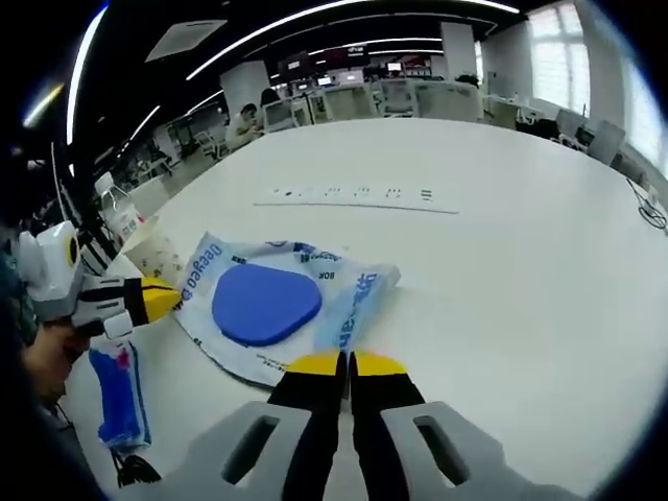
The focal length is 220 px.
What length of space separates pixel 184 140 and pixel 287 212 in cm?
591.4

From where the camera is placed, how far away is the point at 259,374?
0.12m

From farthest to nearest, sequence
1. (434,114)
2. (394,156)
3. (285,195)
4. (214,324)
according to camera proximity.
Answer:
(434,114)
(394,156)
(285,195)
(214,324)

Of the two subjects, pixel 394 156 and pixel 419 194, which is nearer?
pixel 419 194

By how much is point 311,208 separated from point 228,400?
23.6cm

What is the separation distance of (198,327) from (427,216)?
256 mm

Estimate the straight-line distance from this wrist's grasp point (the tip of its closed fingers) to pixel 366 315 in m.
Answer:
0.02

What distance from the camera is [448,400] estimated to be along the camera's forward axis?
0.10m

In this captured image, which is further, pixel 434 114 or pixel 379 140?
pixel 434 114

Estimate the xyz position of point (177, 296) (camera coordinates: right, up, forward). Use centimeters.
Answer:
(-17.0, -4.3, 17.7)

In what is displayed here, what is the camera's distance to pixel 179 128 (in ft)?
11.83

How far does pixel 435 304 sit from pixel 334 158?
1.164ft

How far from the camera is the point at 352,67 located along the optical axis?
220.1cm

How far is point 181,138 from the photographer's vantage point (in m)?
3.75

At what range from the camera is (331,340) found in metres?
0.14

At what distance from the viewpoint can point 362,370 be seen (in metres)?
0.09

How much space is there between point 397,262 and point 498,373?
125mm

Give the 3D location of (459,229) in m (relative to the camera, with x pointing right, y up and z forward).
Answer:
(0.121, 0.027, 0.206)

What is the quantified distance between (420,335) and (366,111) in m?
1.78

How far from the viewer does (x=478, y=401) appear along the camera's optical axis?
95mm

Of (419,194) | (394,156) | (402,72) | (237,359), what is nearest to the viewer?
(237,359)

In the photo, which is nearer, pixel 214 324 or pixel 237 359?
pixel 237 359

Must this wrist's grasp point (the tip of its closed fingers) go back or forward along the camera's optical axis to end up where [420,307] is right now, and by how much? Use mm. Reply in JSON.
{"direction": "forward", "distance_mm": 27}

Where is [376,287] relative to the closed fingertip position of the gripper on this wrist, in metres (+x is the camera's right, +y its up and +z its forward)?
(0.012, 0.033, 0.023)

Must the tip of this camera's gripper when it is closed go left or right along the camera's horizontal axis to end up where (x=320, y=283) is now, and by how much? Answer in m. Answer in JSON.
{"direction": "left", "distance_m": 0.029}

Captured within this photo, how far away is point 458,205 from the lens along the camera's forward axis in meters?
0.23

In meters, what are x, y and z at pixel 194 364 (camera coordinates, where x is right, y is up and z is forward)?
(-0.129, -0.096, 0.142)
